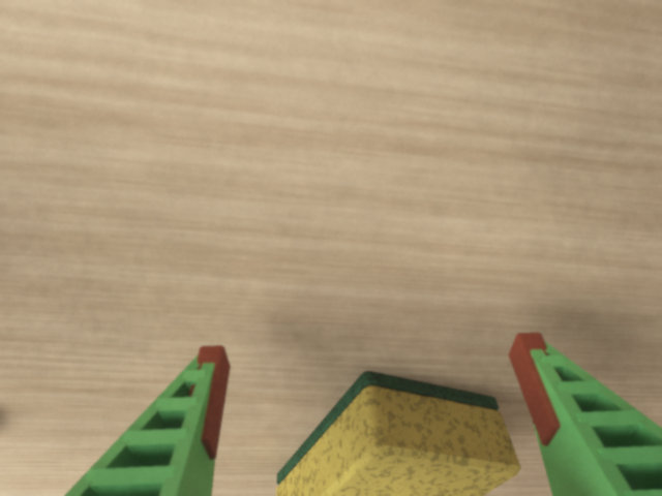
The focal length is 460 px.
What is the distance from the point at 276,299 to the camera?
0.153 m

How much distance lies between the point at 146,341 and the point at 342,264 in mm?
78

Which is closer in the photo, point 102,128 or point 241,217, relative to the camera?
point 102,128

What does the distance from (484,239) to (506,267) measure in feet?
0.053

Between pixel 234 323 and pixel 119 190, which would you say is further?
pixel 234 323

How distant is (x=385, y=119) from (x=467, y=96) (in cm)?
2.0

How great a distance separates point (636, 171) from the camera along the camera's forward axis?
0.127 m

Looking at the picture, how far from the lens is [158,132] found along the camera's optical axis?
0.111 metres

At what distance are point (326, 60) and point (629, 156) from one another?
0.087 meters

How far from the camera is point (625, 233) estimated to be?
0.143 meters

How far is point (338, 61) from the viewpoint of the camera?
102mm

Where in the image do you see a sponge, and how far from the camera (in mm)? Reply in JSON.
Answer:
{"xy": [403, 443], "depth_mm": 165}

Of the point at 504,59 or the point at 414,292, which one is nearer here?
the point at 504,59

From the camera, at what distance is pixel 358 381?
0.184 meters

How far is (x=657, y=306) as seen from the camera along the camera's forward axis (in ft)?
0.554

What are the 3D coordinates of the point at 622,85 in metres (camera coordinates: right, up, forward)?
(0.070, 0.039, 0.110)

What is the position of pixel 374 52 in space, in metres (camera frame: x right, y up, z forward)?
(0.010, 0.043, 0.101)

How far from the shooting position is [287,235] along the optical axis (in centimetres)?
13.4
